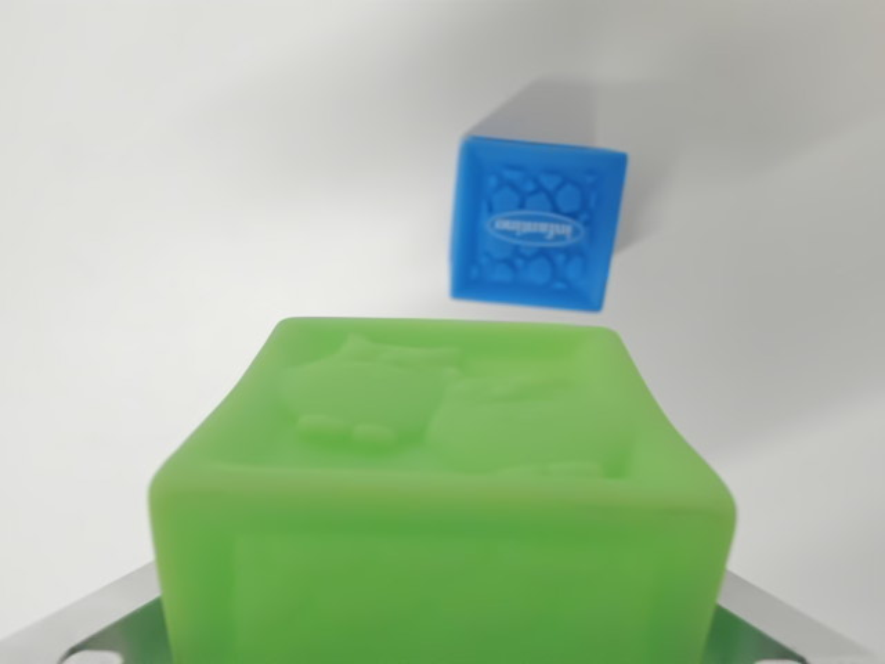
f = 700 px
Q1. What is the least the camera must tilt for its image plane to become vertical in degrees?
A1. 73°.

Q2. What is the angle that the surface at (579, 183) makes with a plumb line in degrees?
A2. 86°.

